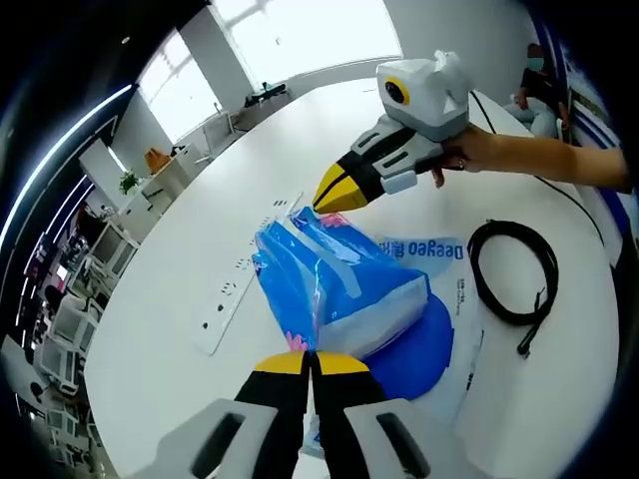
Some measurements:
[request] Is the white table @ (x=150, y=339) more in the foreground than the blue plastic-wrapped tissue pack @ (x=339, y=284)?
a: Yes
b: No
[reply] b: No
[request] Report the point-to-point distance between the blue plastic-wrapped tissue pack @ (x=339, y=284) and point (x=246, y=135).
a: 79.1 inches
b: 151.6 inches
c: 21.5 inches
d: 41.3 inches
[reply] d: 41.3 inches
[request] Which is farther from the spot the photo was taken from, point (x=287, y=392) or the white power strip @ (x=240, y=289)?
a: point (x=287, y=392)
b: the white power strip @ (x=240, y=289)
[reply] b: the white power strip @ (x=240, y=289)
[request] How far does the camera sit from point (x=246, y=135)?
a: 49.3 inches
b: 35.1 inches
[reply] b: 35.1 inches
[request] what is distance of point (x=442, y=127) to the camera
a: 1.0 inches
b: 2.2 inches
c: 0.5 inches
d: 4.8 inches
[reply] d: 4.8 inches
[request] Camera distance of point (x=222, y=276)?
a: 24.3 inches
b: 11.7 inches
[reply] b: 11.7 inches
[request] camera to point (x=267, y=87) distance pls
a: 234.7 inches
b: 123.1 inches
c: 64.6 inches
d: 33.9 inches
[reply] c: 64.6 inches
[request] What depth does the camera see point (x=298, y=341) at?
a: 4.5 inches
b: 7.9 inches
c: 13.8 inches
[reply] a: 4.5 inches
